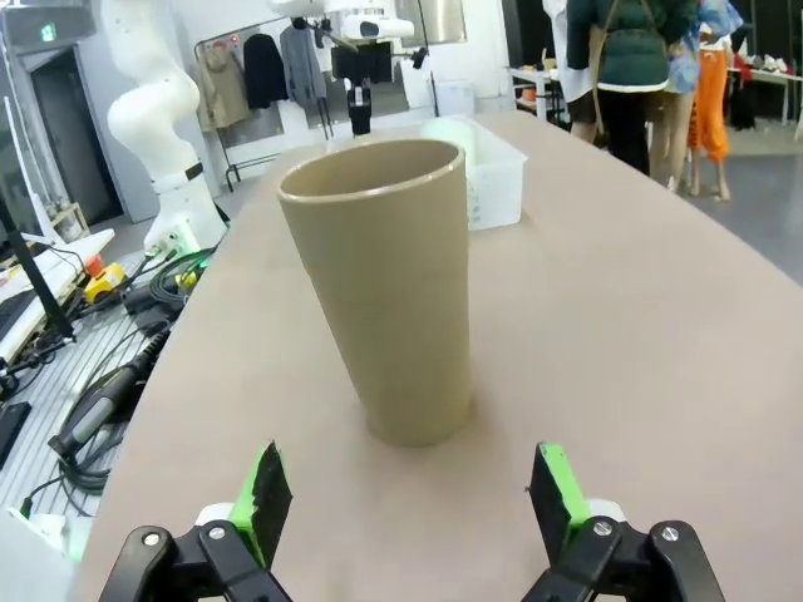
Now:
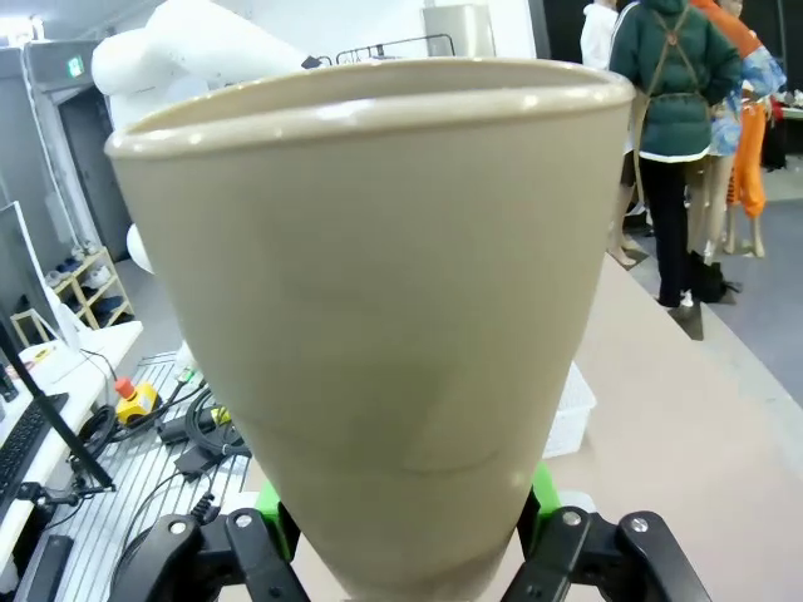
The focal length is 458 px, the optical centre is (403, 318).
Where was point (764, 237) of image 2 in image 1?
[729, 182]
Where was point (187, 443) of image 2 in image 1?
[150, 309]
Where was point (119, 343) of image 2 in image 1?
[92, 245]
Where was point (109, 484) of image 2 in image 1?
[71, 333]
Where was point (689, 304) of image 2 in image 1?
hidden
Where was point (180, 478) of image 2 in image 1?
[140, 335]
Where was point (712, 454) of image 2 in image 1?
[655, 227]
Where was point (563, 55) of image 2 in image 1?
[531, 14]
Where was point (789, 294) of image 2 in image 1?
[755, 232]
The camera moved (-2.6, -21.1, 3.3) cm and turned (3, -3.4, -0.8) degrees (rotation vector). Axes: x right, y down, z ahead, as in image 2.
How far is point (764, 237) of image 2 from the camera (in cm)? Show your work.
Match in image 1: (729, 182)
Lens distortion: too large to triangulate
Estimated depth ≈ 233.7 cm
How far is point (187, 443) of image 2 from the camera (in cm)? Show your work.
Match in image 1: (150, 309)
Lens distortion: too large to triangulate
Estimated depth ≈ 75.5 cm
